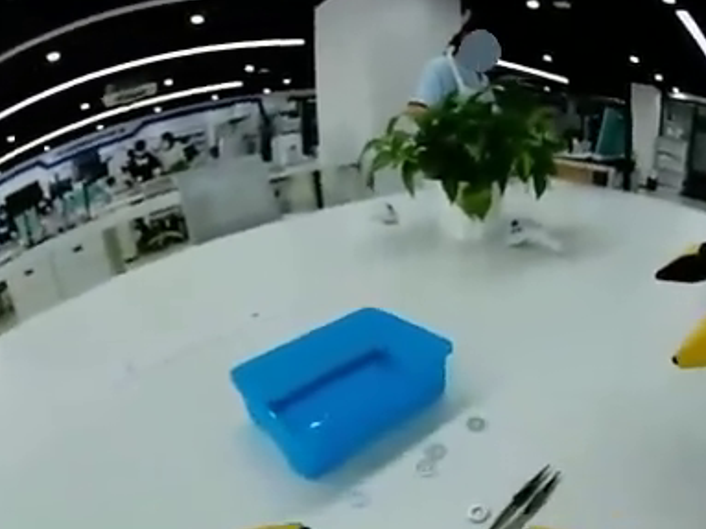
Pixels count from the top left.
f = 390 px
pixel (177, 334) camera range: 534 mm
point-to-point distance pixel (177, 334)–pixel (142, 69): 5415 mm
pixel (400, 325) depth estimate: 379 mm
